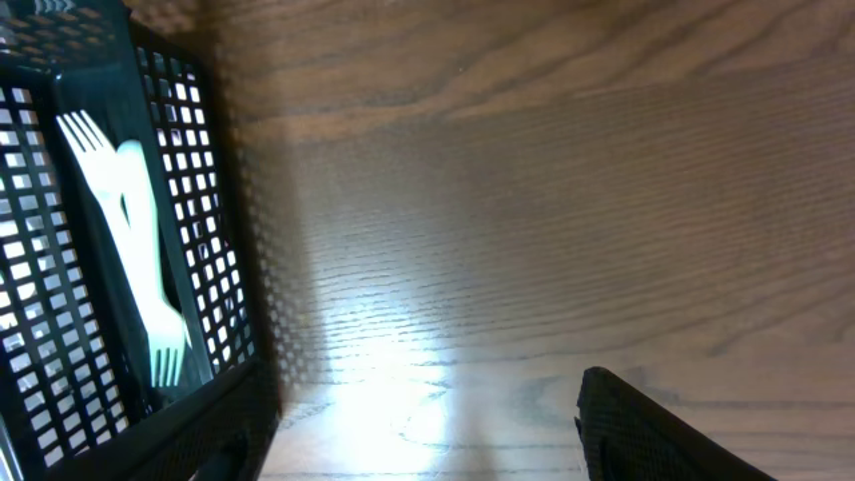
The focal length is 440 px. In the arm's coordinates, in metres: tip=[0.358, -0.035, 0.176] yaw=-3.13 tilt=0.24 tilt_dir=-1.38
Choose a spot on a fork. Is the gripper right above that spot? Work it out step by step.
Fork: at (114, 169)
Where the gripper would land: (437, 236)
Offset right in the picture ≈ -0.207 m
Offset up in the picture ≈ 0.041 m
Picture right, in the arm's axes = (cos(yaw), sin(yaw)) = (cos(-3.13), sin(-3.13)) = (-1.000, -0.012)
Picture up, in the arm's axes = (-sin(yaw), cos(yaw)) = (0.012, -1.000)
Move = offset right · picture right + offset up · picture up = -0.207 · (-1.000, -0.012) + 0.041 · (0.012, -1.000) = (0.207, -0.039) m
Target = tip + move = (0.358, -0.035) + (0.207, -0.039) = (0.565, -0.074) m
Length of the move = √(0.207² + (-0.039)²) = 0.211 m
Lined up (within 0.02 m)? 0.211 ≥ 0.02, so no
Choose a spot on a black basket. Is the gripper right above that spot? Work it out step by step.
Black basket: at (84, 62)
Where the gripper would land: (437, 236)
Offset right in the picture ≈ -0.213 m
Offset up in the picture ≈ 0.105 m
Picture right, in the arm's axes = (cos(yaw), sin(yaw)) = (cos(-3.13), sin(-3.13)) = (-1.000, -0.012)
Picture up, in the arm's axes = (-sin(yaw), cos(yaw)) = (0.012, -1.000)
Move = offset right · picture right + offset up · picture up = -0.213 · (-1.000, -0.012) + 0.105 · (0.012, -1.000) = (0.214, -0.102) m
Target = tip + move = (0.358, -0.035) + (0.214, -0.102) = (0.572, -0.137) m
Length of the move = √(0.214² + (-0.102)²) = 0.237 m
Lined up (within 0.02 m)? 0.237 ≥ 0.02, so no
